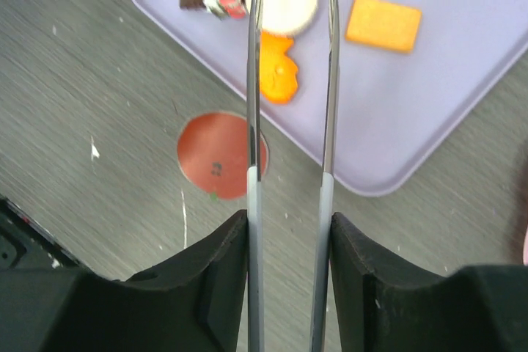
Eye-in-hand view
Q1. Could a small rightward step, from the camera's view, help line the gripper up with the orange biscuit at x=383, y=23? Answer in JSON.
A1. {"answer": "yes"}

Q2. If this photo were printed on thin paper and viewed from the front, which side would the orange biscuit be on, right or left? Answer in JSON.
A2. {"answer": "right"}

